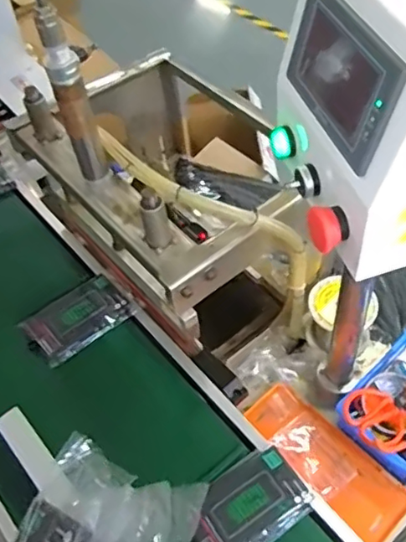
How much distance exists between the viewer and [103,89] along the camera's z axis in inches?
33.65

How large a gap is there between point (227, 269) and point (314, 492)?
27.6 centimetres

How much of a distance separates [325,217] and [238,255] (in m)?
0.218

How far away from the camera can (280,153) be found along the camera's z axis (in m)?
0.529

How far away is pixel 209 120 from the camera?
79.65 inches

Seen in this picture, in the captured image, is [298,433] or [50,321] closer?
[298,433]

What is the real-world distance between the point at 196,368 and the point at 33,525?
1.276 ft

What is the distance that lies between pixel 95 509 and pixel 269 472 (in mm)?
289

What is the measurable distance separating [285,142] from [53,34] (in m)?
0.255

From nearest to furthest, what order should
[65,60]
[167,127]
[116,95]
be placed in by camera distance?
1. [65,60]
2. [116,95]
3. [167,127]

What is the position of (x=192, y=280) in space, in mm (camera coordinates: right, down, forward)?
(-10, 10, 633)

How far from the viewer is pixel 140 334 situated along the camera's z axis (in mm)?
824

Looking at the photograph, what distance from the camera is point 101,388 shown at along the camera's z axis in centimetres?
78.3

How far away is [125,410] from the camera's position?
777 millimetres

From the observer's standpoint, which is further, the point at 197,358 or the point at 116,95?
the point at 116,95

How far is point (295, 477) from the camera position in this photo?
26.12 inches

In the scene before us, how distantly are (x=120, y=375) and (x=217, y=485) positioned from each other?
207 millimetres

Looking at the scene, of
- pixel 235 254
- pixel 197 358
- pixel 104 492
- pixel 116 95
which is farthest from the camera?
pixel 116 95

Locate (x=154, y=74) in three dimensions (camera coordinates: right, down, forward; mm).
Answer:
(-74, -306, 896)

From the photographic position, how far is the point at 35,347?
787 mm

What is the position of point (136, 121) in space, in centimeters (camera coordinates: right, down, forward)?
(-10.9, -25.1, 96.3)

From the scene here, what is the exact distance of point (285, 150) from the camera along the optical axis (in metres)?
0.528

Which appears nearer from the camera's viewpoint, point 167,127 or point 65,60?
point 65,60
